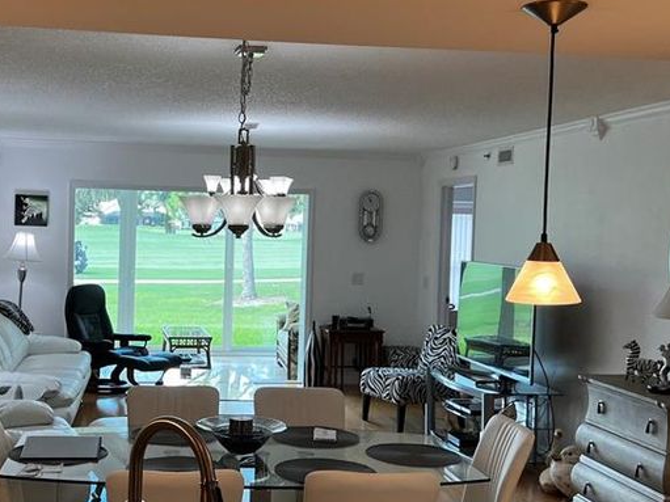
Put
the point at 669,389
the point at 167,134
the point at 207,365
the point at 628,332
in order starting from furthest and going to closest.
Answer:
the point at 207,365
the point at 167,134
the point at 628,332
the point at 669,389

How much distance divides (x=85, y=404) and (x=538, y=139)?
4.57 m

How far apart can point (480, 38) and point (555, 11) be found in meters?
0.39

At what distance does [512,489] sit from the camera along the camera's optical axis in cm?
361

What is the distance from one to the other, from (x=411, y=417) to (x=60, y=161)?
437cm

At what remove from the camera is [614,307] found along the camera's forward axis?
6056 mm

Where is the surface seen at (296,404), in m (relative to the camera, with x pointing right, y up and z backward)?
(-0.20, -0.79, -4.57)

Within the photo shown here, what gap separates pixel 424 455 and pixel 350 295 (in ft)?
19.9

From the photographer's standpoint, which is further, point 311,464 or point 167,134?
point 167,134

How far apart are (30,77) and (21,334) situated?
3437 millimetres

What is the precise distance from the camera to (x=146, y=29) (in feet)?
7.50

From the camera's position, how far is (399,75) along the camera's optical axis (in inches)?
188

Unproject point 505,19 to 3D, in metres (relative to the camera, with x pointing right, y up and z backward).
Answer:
(0.40, 0.55, -2.18)

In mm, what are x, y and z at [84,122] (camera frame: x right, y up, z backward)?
(-2059, 1059, -7152)

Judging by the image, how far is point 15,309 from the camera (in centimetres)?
785

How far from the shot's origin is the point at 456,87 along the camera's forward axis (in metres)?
5.15

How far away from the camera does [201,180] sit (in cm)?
928

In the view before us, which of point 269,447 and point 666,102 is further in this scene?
point 666,102

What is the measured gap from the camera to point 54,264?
9027 mm

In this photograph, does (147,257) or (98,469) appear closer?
(98,469)

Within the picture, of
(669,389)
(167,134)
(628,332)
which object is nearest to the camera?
(669,389)

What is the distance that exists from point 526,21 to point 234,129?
5.39m

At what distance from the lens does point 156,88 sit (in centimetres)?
525
